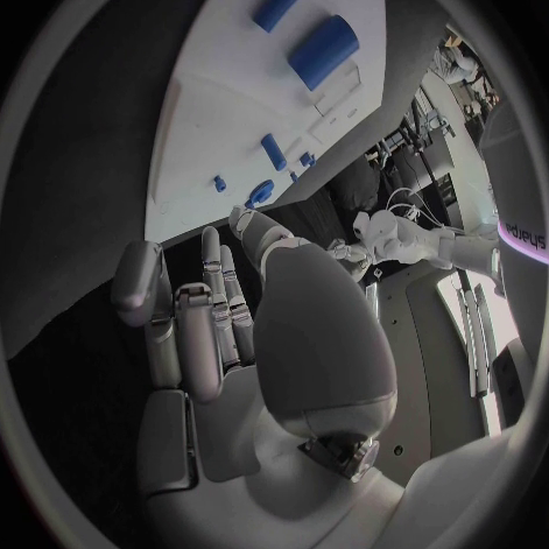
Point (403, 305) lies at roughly 210.4 centimetres from the camera.
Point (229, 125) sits 12.6 centimetres from the camera.
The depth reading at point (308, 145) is 25.5 centimetres.
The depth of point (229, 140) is 14.4 centimetres.
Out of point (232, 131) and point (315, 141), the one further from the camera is point (315, 141).
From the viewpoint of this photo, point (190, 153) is 11.9 centimetres away.
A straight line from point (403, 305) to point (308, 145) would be 287.6 centimetres long.
